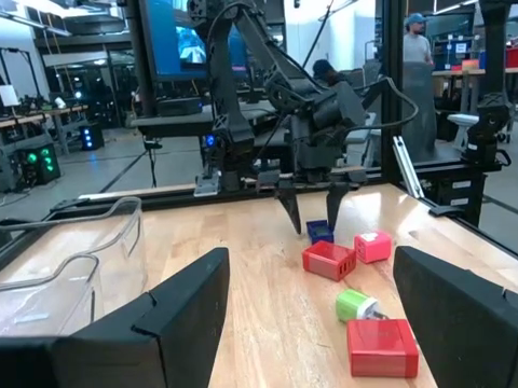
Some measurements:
Q: Cropping away the lower part of the picture bit by bit, which of the green charger or the dark blue block at pixel (319, 231) is the last to remain?
A: the dark blue block
Q: With y growing downward, would a filter keeping objects whose y is smaller than the y of the green charger keep the dark blue block at pixel (319, 231)?
A: yes
